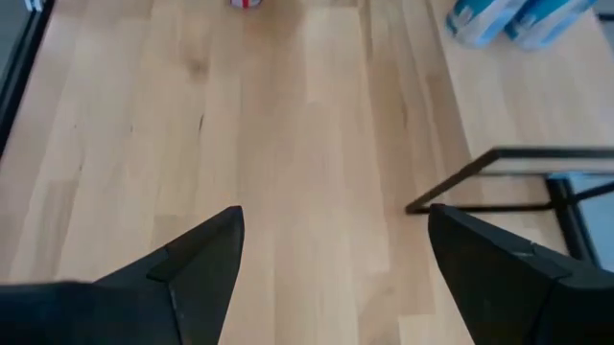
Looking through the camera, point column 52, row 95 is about 16.2 in away.
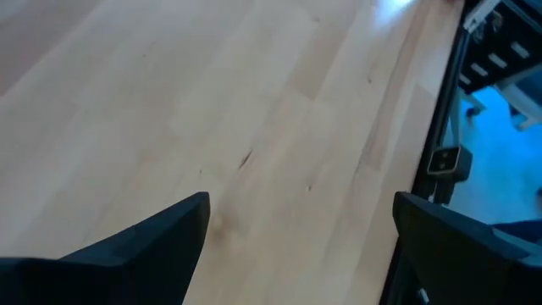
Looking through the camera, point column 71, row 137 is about 10.9 in away.
